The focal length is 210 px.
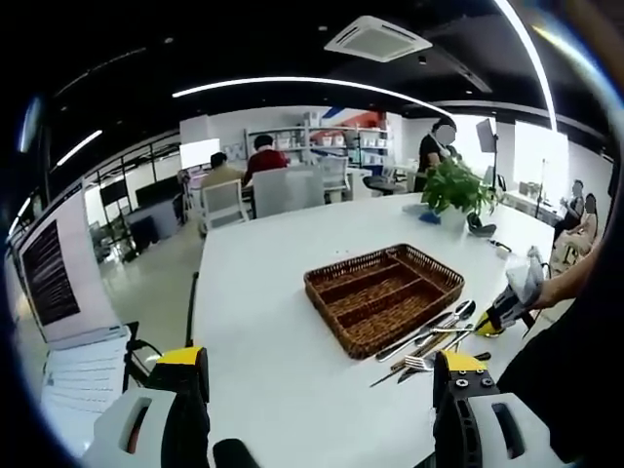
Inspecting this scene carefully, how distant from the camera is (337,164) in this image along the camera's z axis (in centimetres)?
298.2

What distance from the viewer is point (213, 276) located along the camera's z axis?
59.8 centimetres

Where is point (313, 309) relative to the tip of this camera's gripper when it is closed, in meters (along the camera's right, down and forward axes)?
(-0.019, 0.079, 0.335)

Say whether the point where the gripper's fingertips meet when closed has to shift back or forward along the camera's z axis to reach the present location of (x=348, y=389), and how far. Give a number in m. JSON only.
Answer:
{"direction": "forward", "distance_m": 0.153}

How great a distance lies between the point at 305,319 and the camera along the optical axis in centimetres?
43.3

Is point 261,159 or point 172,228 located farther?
point 172,228

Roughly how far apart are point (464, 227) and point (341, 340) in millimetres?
891

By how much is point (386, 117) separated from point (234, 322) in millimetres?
6793

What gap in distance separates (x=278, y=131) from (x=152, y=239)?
4.133 m

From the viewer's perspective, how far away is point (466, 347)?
0.309 meters

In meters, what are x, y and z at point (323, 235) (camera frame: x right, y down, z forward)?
(0.001, -0.071, 0.834)

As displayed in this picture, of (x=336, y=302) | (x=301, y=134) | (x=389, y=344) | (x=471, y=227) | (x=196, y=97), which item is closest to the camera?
(x=389, y=344)

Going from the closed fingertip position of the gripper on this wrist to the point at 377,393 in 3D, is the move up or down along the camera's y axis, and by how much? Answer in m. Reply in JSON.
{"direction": "down", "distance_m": 0.174}

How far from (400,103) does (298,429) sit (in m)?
7.038

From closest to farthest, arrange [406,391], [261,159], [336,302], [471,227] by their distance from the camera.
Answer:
[406,391], [336,302], [471,227], [261,159]

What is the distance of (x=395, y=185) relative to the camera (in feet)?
7.260

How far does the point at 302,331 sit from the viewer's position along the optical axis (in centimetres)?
39.9

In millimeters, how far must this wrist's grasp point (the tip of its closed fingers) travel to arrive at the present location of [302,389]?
235

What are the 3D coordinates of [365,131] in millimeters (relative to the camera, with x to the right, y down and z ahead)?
(1242, -3589, 5207)

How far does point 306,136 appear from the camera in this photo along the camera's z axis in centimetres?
488.5

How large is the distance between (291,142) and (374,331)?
18.561 ft

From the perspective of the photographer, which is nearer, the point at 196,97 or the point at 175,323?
the point at 175,323

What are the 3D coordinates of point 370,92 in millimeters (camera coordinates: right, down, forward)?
(1303, -4368, 4209)

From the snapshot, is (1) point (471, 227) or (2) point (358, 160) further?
(2) point (358, 160)

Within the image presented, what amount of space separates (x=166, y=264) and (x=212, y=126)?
4.126 metres

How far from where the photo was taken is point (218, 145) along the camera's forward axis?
255.1cm

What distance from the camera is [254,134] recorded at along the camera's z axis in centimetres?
467.5
